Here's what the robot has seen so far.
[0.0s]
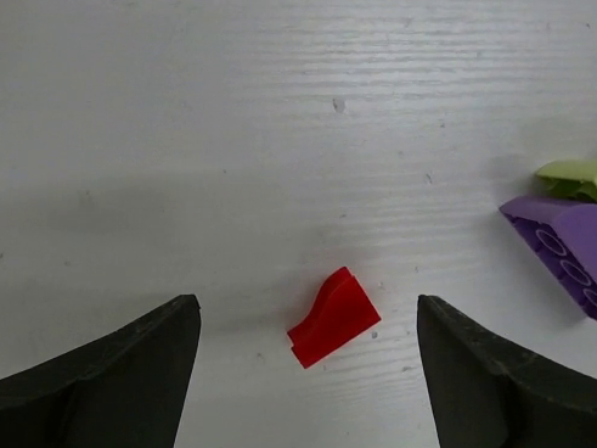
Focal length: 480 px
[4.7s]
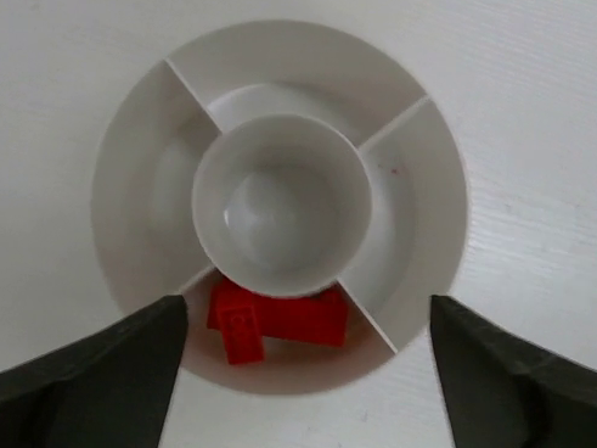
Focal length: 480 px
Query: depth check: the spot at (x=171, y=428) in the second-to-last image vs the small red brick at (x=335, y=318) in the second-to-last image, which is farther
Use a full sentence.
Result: Between the spot at (x=171, y=428) in the second-to-last image and the small red brick at (x=335, y=318) in the second-to-last image, the one lying at greater depth is the small red brick at (x=335, y=318) in the second-to-last image.
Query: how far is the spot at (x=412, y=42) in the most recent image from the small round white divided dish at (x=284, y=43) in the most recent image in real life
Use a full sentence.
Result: The real-world distance between the small round white divided dish at (x=284, y=43) in the most recent image and the spot at (x=412, y=42) in the most recent image is approximately 12 cm.
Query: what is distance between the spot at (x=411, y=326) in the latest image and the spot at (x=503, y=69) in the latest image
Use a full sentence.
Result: The 3D distance between the spot at (x=411, y=326) in the latest image and the spot at (x=503, y=69) in the latest image comes to 18 cm.
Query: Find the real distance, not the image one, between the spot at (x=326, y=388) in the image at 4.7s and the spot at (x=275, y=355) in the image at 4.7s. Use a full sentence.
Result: The estimated distance from the spot at (x=275, y=355) in the image at 4.7s to the spot at (x=326, y=388) in the image at 4.7s is 4 cm.
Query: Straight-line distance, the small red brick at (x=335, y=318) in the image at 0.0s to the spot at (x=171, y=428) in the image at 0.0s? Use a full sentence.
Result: Measured point to point, the small red brick at (x=335, y=318) in the image at 0.0s and the spot at (x=171, y=428) in the image at 0.0s are 7 cm apart.
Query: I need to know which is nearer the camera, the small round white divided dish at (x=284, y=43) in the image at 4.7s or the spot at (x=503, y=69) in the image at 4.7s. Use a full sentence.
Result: Of the small round white divided dish at (x=284, y=43) in the image at 4.7s and the spot at (x=503, y=69) in the image at 4.7s, the lower depth value goes to the small round white divided dish at (x=284, y=43) in the image at 4.7s.
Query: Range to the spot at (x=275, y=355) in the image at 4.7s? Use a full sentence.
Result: The distance from the camera to the spot at (x=275, y=355) in the image at 4.7s is 22 cm.
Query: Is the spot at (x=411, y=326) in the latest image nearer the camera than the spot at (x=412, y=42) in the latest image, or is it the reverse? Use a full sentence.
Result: For the spot at (x=411, y=326) in the latest image versus the spot at (x=412, y=42) in the latest image, closer to the camera is the spot at (x=411, y=326) in the latest image.
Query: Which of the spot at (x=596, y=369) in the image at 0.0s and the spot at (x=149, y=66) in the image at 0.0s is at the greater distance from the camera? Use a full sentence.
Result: Of the spot at (x=596, y=369) in the image at 0.0s and the spot at (x=149, y=66) in the image at 0.0s, the one farther from the camera is the spot at (x=596, y=369) in the image at 0.0s.
